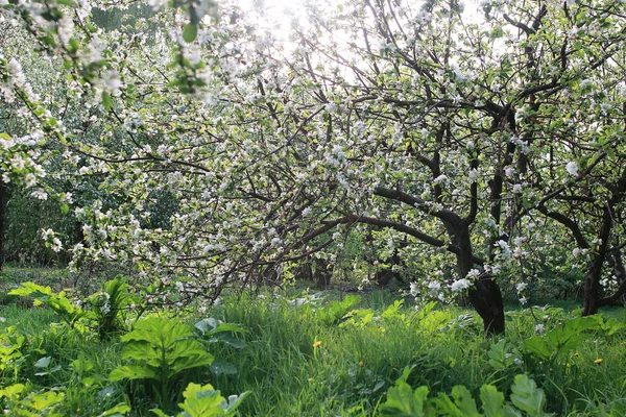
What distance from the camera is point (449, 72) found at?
3039mm

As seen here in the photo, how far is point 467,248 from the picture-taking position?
166 inches

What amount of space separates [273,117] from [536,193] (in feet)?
6.16

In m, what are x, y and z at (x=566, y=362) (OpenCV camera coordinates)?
(1.36, 0.83, 2.89)

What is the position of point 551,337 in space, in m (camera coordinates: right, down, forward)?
(1.23, 0.67, 2.78)

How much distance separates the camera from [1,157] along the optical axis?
8.16ft

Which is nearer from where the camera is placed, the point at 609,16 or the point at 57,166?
the point at 609,16

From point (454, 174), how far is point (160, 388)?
3.13 meters

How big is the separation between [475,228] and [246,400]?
3.20 m

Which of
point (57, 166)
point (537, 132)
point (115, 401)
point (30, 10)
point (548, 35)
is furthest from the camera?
point (57, 166)

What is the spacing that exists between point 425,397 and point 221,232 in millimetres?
2375

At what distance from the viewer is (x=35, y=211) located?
545 inches

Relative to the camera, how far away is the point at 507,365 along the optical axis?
2.68 m

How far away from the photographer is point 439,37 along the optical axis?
392cm

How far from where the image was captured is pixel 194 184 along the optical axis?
4.35 m

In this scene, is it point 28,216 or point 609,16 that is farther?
point 28,216

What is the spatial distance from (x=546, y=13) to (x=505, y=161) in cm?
125

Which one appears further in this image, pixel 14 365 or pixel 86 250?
pixel 86 250

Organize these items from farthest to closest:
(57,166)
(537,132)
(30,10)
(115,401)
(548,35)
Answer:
1. (57,166)
2. (537,132)
3. (548,35)
4. (115,401)
5. (30,10)

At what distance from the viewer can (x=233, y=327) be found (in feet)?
9.19

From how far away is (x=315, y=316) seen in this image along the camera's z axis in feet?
12.2

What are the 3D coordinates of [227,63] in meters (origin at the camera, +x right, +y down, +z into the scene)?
(-0.45, -0.77, 2.85)

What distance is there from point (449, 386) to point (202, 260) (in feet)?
7.87
